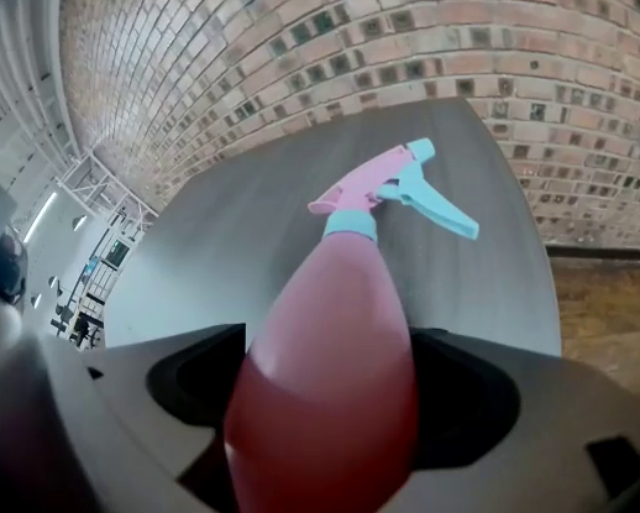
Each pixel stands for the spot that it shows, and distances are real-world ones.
Kindly provide the distance between pixel (297, 250) and pixel (256, 241).

I'd say 8.2 centimetres.

checking depth order, pixel (227, 85) or pixel (297, 250) nearer the camera?

It looks like pixel (297, 250) is nearer.

Is the distance from the camera to pixel (353, 79) smaller than the distance from the camera to pixel (455, 121)? True or false?

False.

How far does pixel (206, 197) lie from the point of view of this shot?

I'd estimate 49.7 centimetres.

From where this photo was taken, how far away is pixel (256, 241)?

Its depth is about 27.1 centimetres.

What depth would a depth sensor at the camera report for pixel (241, 246)?

Looks like 28.1 centimetres.

